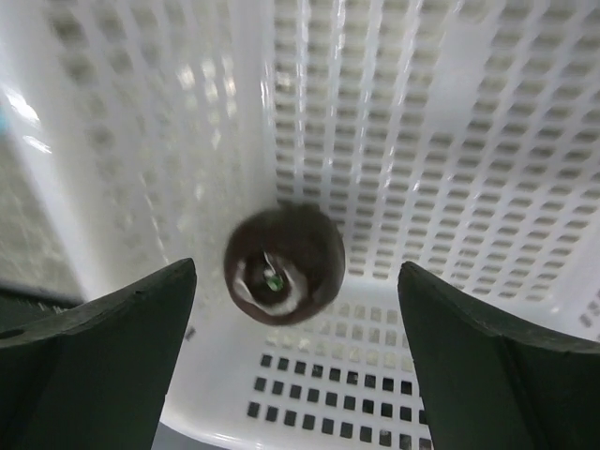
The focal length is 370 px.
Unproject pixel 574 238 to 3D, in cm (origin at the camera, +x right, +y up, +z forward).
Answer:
(14.6, -0.9, 19.9)

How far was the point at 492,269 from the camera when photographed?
8.71 inches

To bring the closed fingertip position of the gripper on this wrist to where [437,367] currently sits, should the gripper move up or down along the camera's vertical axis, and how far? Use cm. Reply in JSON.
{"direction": "down", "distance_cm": 2.2}

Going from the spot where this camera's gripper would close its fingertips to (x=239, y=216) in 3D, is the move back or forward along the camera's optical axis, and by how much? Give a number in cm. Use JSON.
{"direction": "forward", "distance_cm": 6.1}

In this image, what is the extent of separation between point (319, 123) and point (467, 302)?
12.2 cm

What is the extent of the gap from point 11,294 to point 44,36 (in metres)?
0.353

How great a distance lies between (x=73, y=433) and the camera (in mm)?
76

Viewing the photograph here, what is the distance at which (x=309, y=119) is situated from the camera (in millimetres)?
188

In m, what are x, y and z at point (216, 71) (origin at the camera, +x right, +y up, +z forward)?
(-0.040, 0.066, 0.160)

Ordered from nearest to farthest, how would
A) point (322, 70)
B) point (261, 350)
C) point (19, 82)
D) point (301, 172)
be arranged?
point (19, 82)
point (322, 70)
point (301, 172)
point (261, 350)

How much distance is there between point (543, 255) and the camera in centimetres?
20.9

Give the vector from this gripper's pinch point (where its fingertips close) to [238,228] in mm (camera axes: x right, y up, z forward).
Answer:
(-32, 16, 53)

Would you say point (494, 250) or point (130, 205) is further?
point (494, 250)

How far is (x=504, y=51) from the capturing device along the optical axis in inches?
6.08

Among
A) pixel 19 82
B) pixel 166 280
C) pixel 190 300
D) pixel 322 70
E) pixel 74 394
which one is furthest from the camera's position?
pixel 322 70

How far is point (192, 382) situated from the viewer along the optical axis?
19.9 centimetres

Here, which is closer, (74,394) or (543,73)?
(74,394)

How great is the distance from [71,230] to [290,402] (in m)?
0.150

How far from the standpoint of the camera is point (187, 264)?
0.142 meters

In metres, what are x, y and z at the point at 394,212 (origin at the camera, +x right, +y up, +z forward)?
(0.050, 0.006, 0.211)

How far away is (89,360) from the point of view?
0.258ft

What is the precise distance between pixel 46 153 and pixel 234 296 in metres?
0.114

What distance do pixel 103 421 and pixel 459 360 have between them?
0.085m

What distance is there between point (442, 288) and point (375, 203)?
107 mm

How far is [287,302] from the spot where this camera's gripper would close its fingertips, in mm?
43

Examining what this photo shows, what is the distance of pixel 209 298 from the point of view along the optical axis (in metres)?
0.206

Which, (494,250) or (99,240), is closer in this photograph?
(99,240)
